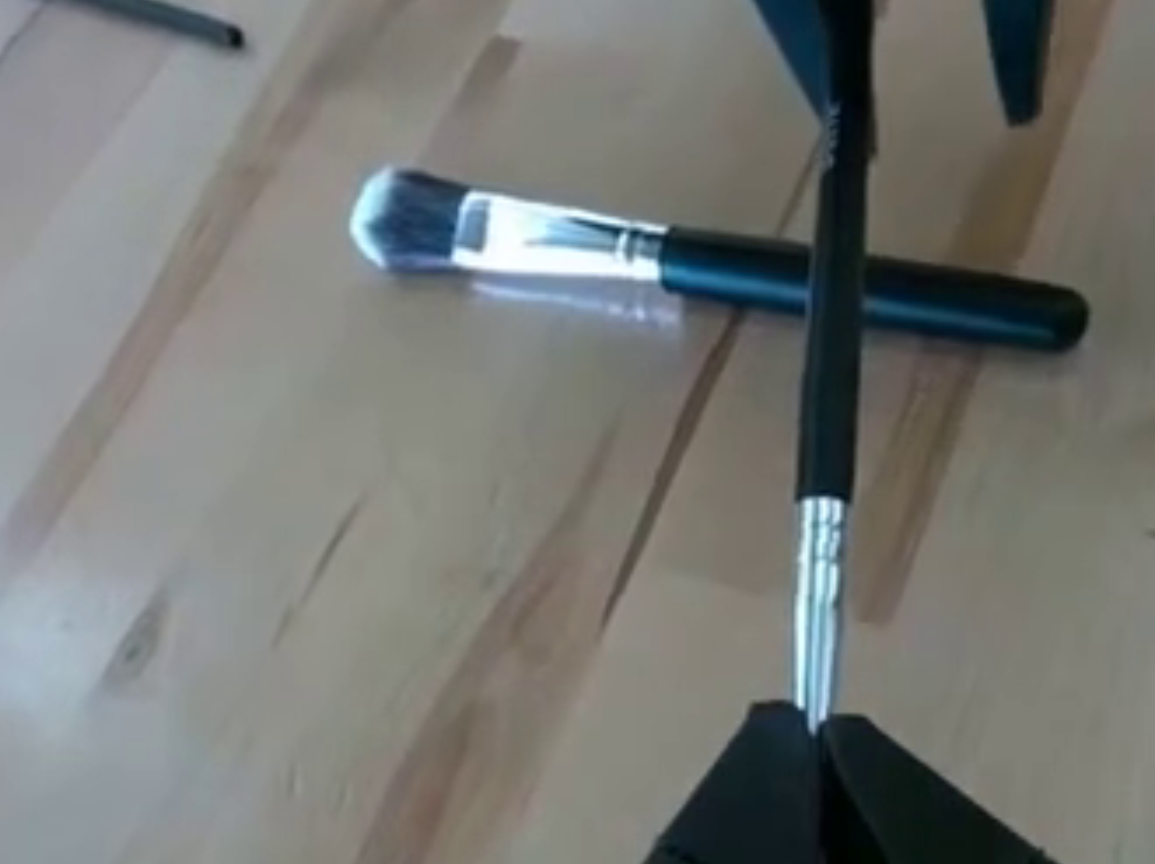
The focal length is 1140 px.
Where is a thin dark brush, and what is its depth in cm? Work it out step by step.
Location: (414, 201)
Opposite edges: (397, 269), (415, 173)
Apparent span = sqrt((415 - 397)**2 + (269 - 173)**2) = 98 px
Actual span ~ 1.9 cm
Depth = focal length * actual span / apparent span = 1140 * 1.9 / 98 = 22.1 cm
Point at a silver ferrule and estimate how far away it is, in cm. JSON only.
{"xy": [530, 239], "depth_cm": 21.3}
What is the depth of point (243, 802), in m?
0.182
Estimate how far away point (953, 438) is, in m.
0.181
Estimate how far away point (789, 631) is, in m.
0.173
